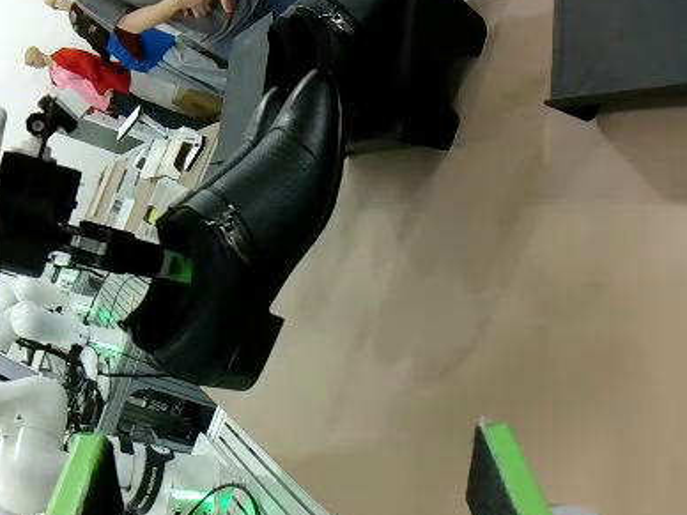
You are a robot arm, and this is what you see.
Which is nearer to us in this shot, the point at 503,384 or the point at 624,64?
The point at 624,64
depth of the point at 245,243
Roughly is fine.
475 millimetres
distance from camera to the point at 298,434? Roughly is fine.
693 millimetres
